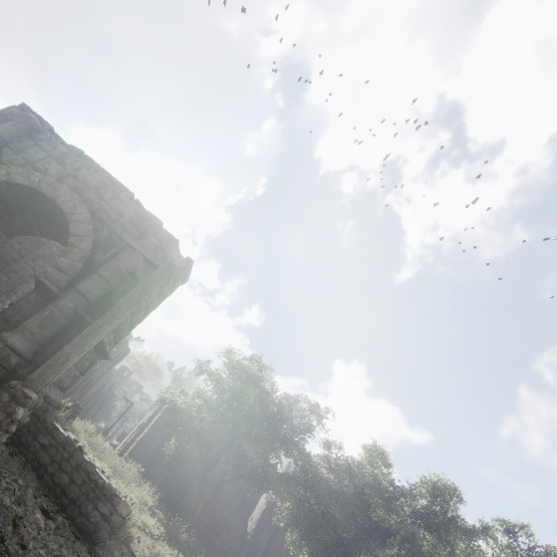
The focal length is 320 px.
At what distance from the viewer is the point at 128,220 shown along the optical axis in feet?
31.8

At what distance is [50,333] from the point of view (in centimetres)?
751

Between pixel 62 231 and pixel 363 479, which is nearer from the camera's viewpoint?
pixel 62 231

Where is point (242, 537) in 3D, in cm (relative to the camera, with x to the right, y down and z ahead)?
(-253, 1767, 2229)

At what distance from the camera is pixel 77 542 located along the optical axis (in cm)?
614

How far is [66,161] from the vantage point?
385 inches

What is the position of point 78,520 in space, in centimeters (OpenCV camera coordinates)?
(-409, 491, 650)

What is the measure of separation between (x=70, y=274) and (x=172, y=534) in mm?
10430

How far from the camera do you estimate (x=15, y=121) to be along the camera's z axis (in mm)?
9479

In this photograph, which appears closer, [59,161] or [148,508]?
[59,161]

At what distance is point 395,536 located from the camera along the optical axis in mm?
11412

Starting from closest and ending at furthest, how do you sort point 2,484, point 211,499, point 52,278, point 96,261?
point 2,484 → point 52,278 → point 96,261 → point 211,499

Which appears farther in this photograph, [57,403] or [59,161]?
[59,161]

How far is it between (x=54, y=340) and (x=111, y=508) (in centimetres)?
395

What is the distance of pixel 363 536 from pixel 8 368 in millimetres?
12737

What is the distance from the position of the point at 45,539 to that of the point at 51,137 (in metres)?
10.7

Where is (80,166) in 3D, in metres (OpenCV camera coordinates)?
(-6.38, -3.59, 9.90)

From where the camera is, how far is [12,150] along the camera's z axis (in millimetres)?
9280

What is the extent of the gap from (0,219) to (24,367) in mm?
5731

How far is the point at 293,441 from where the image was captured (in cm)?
1714

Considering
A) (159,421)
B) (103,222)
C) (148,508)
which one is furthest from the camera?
(159,421)

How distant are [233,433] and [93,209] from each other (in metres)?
11.1

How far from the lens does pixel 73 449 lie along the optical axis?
23.0ft
